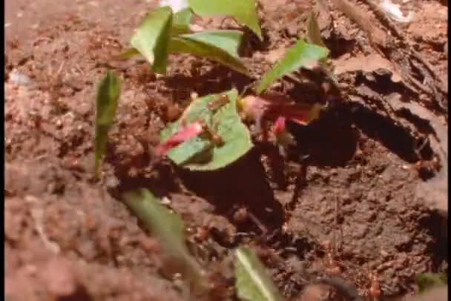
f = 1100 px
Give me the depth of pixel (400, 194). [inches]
7.6
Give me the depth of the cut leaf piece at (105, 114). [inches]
7.1
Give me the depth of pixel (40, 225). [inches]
6.4
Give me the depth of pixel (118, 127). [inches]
7.3
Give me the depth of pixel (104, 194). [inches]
7.0
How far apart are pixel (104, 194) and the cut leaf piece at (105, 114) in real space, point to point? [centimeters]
1.3
